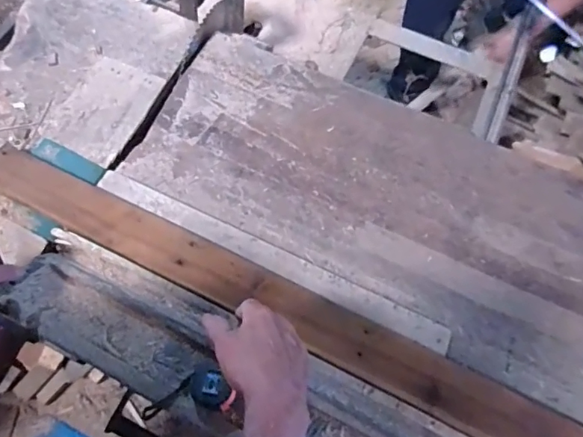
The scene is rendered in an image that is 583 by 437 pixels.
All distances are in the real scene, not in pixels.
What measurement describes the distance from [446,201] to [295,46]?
52.4cm

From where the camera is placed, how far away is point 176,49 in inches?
38.85

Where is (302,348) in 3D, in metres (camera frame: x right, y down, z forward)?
(0.008, 0.124, 0.484)

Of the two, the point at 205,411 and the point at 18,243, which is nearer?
the point at 205,411

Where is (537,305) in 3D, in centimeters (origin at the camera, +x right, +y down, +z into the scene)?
(40.0, 14.1, 87.3)

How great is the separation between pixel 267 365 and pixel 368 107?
2.212 feet

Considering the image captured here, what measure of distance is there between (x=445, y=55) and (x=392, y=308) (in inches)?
29.44

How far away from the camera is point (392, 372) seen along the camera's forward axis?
0.750 metres

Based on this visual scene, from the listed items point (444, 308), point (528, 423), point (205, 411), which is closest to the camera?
point (205, 411)

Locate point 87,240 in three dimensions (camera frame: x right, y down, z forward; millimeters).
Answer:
(-333, 34, 766)

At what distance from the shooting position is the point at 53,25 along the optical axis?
98.6 centimetres

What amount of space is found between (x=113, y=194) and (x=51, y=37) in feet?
1.387

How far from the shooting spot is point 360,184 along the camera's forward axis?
0.922 m

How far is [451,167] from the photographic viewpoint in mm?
946

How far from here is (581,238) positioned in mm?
940

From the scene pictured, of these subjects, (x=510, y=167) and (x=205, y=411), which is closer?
(x=205, y=411)

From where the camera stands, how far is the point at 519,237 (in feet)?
3.031

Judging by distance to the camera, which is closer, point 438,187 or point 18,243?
point 18,243

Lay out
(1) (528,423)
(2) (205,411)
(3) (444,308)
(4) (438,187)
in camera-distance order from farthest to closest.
(4) (438,187), (3) (444,308), (1) (528,423), (2) (205,411)

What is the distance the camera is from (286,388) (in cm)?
41.2

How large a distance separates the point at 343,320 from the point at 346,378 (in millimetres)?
88

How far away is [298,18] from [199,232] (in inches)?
26.24

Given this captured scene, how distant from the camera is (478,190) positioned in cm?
94.4
